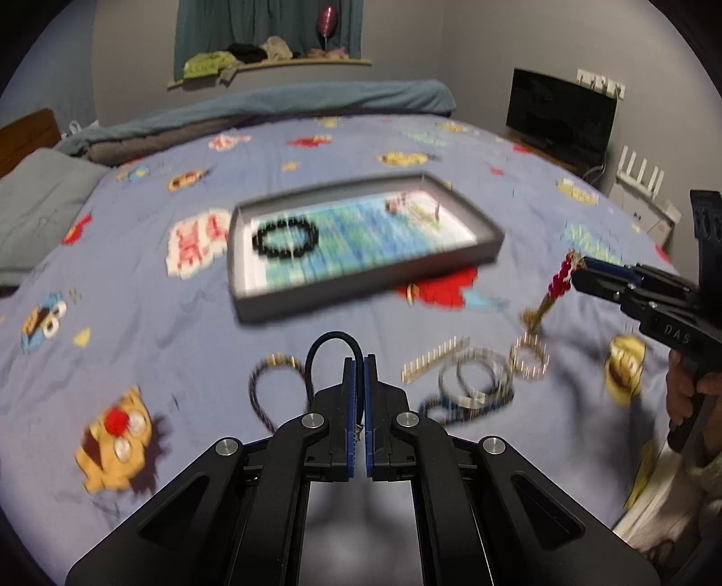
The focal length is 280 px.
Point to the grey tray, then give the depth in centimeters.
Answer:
(370, 280), 25.3 centimeters

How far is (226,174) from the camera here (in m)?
0.506

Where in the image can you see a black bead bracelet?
[284, 237]

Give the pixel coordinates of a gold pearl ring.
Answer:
(530,355)

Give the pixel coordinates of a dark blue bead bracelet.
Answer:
(451, 405)

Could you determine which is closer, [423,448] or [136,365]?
[423,448]

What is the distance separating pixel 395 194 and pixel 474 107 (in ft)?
6.403

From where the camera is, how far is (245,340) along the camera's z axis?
0.740 ft

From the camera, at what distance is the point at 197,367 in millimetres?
202

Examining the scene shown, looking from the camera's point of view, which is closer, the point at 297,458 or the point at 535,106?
the point at 297,458

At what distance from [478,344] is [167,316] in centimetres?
30.1

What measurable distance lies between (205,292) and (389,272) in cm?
19.2

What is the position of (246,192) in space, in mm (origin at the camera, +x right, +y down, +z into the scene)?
(-203, -187, 437)

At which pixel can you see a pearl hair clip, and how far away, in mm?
[435, 358], 213 mm

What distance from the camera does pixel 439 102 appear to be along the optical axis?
1.029 m

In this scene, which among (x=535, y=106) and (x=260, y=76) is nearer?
(x=535, y=106)

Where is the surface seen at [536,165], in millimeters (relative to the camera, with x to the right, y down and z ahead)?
(523, -396, 639)

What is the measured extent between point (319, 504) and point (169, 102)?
2.405 m

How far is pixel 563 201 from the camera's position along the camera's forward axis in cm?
46.5

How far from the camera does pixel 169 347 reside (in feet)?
0.693

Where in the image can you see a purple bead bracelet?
(270, 387)

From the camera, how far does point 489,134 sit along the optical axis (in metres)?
0.865

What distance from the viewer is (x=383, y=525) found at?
0.126m
